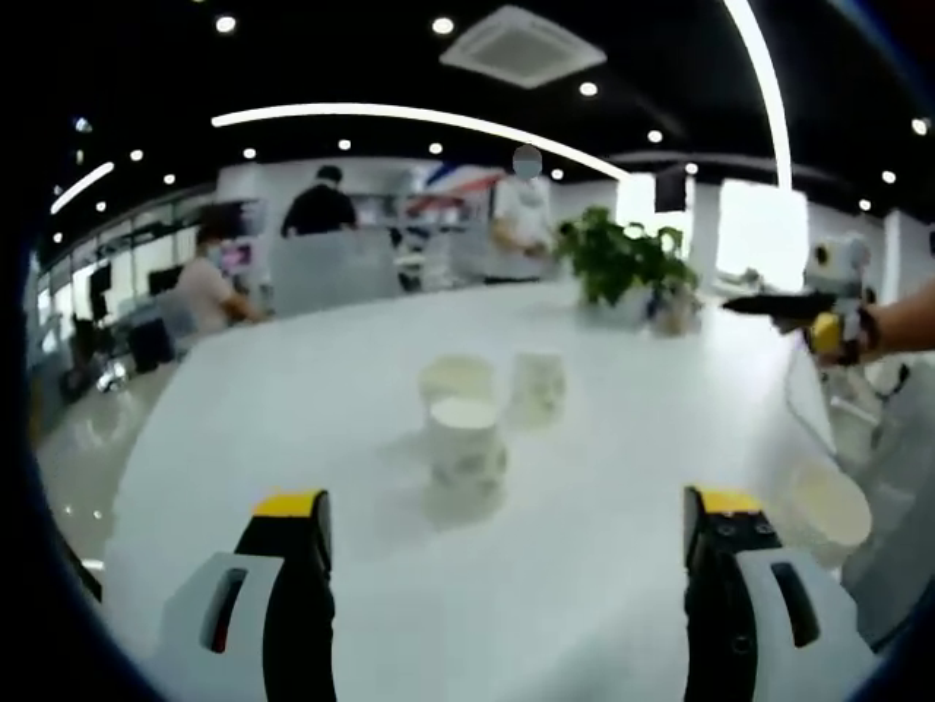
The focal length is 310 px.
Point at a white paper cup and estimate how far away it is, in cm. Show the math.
Position in the image: (536, 402)
Edges: (513, 389), (566, 389)
Apparent size = 566 - 513 = 53 px
Real size ≈ 5.8 cm
Depth = focal length * real size / apparent size = 310 * 5.8 / 53 = 33.9 cm
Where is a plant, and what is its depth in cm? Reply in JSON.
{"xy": [615, 259], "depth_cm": 68.4}
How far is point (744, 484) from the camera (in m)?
0.23
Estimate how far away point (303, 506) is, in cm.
8.6
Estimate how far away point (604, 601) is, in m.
0.15
